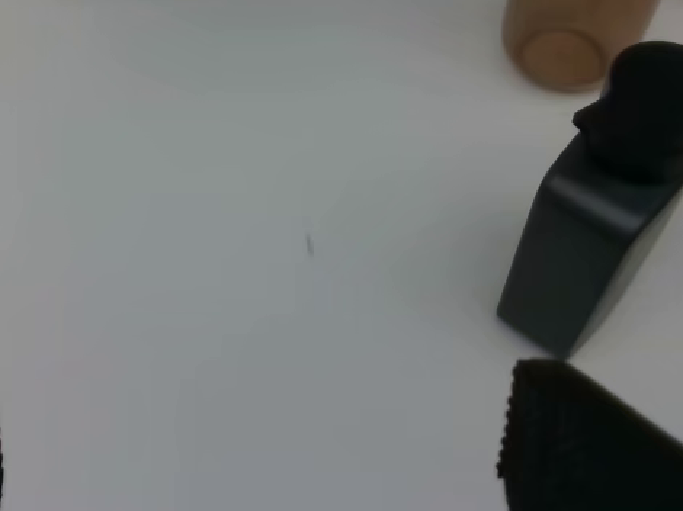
Query: How far ahead, along the approach direction, is the pump bottle at column 597, row 234 from the gripper fingers, in centimeters?
Result: ~15.0 centimetres
Query: Horizontal alignment with the pump bottle at column 597, row 234 requires moving which way, left or right?
Result: right
